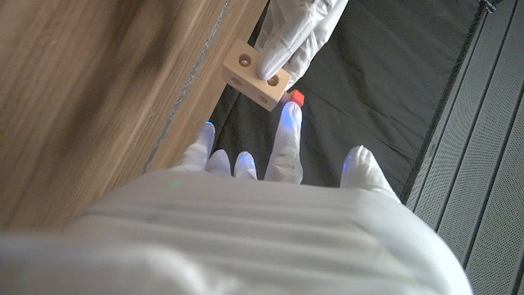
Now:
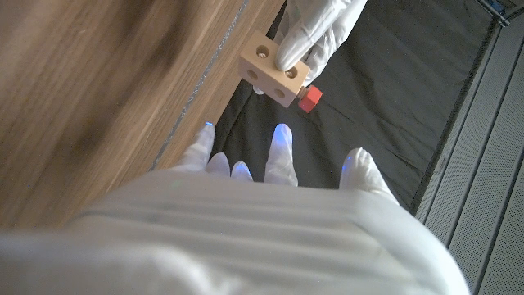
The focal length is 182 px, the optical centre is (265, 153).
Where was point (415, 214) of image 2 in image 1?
[406, 201]
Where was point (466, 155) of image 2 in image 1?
[453, 142]
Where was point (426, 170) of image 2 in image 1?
[416, 158]
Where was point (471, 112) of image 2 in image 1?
[458, 98]
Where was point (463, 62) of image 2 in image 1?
[451, 50]
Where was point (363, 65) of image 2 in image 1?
[354, 56]
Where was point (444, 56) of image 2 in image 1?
[432, 44]
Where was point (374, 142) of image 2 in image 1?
[366, 133]
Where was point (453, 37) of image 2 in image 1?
[442, 24]
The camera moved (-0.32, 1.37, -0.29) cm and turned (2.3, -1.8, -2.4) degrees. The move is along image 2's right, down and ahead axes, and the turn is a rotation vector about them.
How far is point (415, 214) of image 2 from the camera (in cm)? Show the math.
Same point in image 1: (406, 201)
Lens distortion: small
With the camera's turn undone = (406, 201) rotated by (-2.3, 1.8, 2.4) degrees = (415, 216)
Disparity in y = 216 - 214 = 2 px, too small to triangulate
Depth ≈ 71.1 cm
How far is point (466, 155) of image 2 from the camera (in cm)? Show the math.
Same point in image 1: (453, 142)
Lens distortion: small
With the camera's turn undone = (453, 142) rotated by (-2.3, 1.8, 2.4) degrees = (465, 157)
Disparity in y = 157 - 155 = 2 px, too small to triangulate
Depth ≈ 134.1 cm
